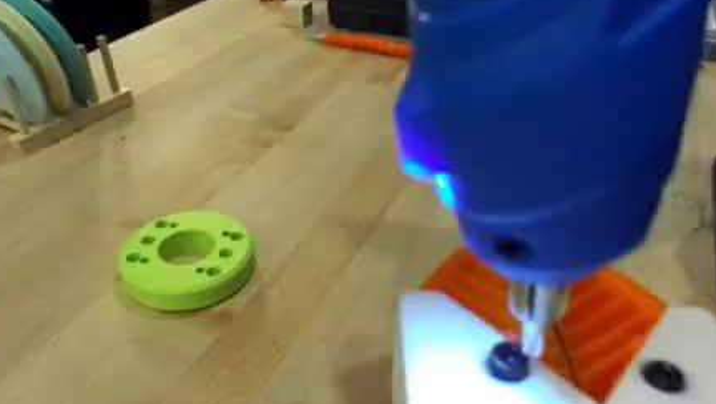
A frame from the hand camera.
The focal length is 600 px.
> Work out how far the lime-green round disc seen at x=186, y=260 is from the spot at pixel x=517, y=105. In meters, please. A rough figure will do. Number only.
0.36
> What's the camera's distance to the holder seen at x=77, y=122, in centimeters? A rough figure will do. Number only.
59
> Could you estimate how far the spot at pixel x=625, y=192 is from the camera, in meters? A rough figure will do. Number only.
0.11
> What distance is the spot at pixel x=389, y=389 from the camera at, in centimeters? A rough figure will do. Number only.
35
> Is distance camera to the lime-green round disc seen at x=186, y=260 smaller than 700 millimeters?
Yep.
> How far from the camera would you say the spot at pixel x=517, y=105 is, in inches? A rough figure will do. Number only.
4
